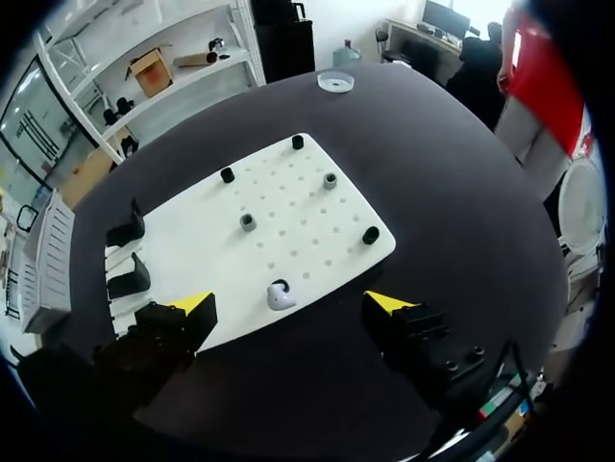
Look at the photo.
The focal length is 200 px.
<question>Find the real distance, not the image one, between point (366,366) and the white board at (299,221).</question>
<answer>5.2 inches.</answer>
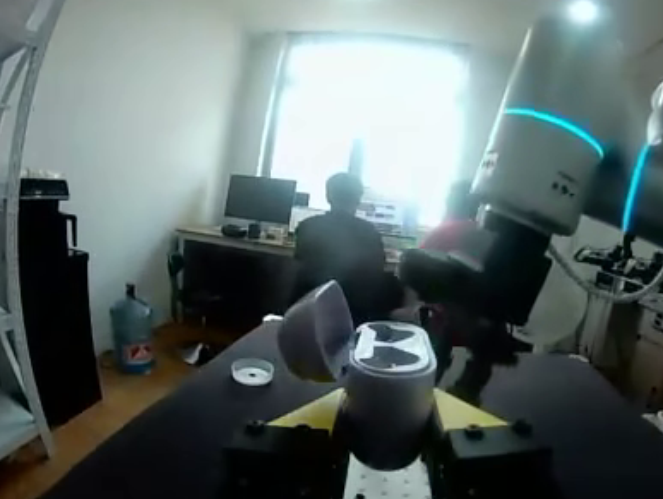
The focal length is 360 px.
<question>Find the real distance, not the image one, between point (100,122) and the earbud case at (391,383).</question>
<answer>82.3 inches.</answer>
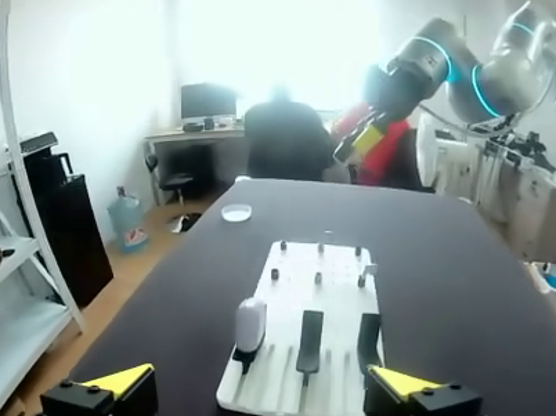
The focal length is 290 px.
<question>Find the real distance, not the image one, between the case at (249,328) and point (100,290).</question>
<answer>66.7 inches.</answer>
